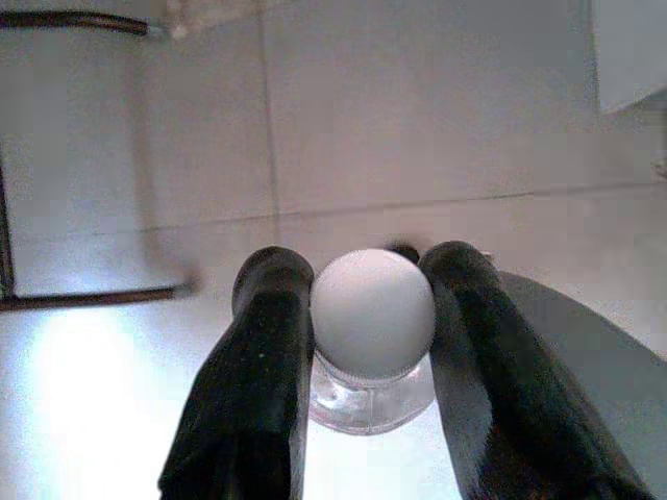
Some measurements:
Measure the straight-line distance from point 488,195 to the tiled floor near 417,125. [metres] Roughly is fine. Around 0.15 m, point to point.
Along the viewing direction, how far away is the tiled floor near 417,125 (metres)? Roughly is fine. The camera is 0.63 m from the tiled floor near 417,125.
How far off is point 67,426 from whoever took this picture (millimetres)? 715 mm.
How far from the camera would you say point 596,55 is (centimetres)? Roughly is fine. About 59 cm from the camera.
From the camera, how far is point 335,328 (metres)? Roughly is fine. Maybe 0.08 m.
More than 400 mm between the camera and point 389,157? Yes
